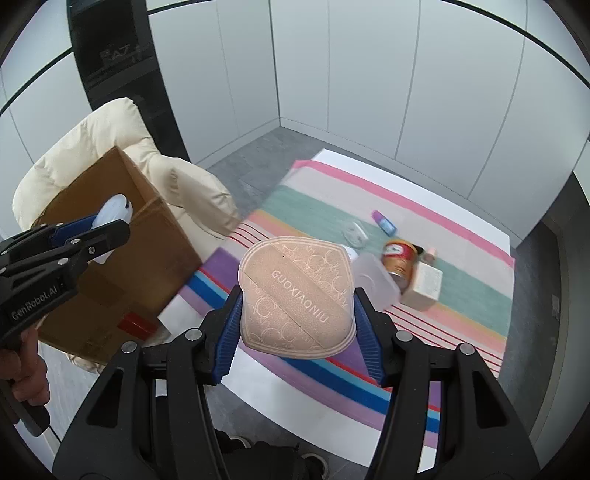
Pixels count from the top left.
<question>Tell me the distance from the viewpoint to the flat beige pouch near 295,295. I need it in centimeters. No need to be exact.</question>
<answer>About 11 cm.</answer>
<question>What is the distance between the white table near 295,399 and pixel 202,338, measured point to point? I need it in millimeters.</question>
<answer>My estimate is 250 mm.</answer>
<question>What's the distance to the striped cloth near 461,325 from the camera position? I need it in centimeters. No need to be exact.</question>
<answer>The depth is 28 cm.</answer>
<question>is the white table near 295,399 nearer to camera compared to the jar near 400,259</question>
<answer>Yep.</answer>
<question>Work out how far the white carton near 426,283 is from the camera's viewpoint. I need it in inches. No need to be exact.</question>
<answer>Approximately 11 in.</answer>
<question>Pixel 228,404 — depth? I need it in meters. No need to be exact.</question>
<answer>Somewhere near 0.56 m.</answer>
